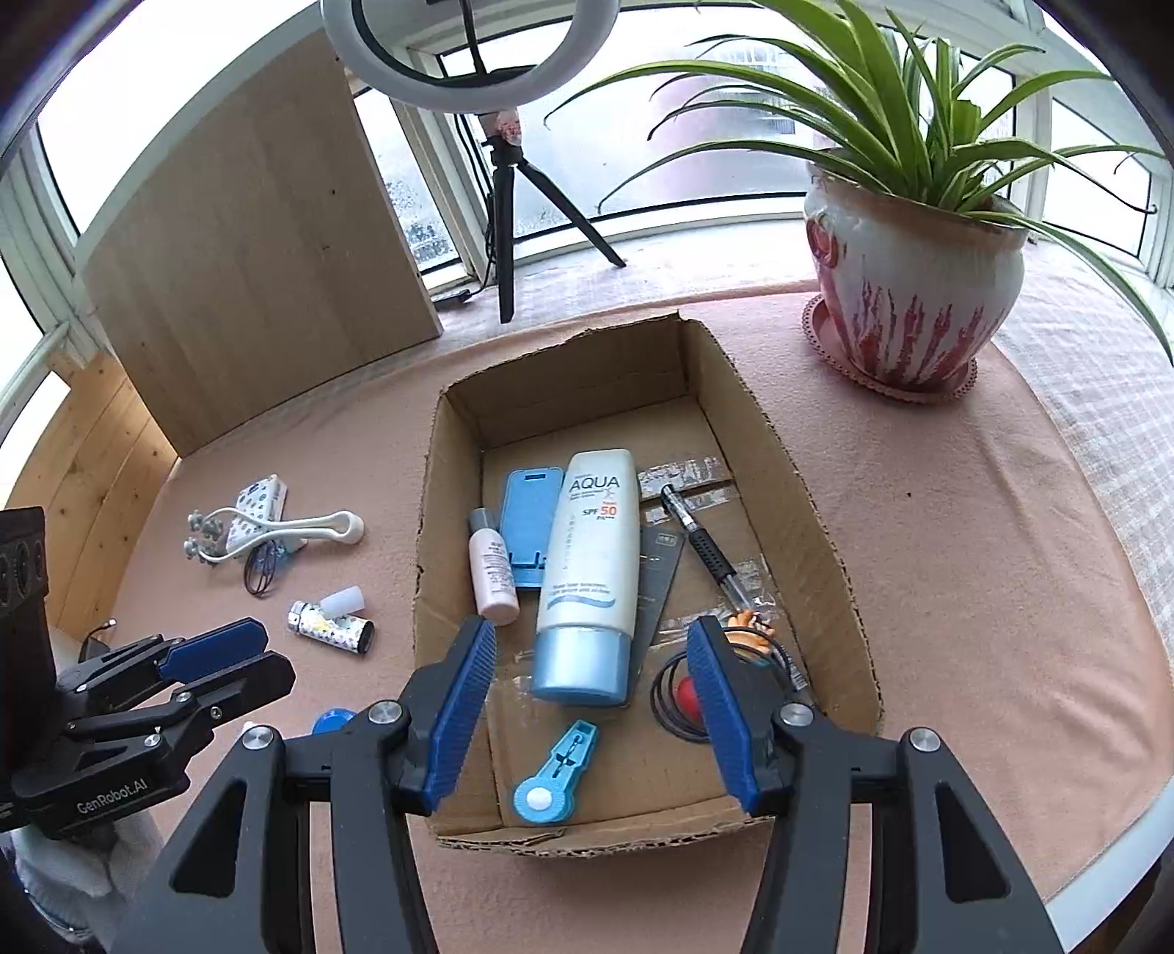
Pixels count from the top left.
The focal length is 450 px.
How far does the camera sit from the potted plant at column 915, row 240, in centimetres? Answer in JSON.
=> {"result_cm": 15.9}
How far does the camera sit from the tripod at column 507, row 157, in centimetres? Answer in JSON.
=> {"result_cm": 33.5}
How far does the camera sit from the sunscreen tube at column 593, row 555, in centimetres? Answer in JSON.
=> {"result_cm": 21.3}
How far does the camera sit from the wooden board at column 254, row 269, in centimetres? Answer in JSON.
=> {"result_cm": 36.4}
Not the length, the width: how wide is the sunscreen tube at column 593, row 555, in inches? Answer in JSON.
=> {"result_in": 1.7}
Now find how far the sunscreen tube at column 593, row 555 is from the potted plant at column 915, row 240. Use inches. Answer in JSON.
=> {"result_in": 9.5}
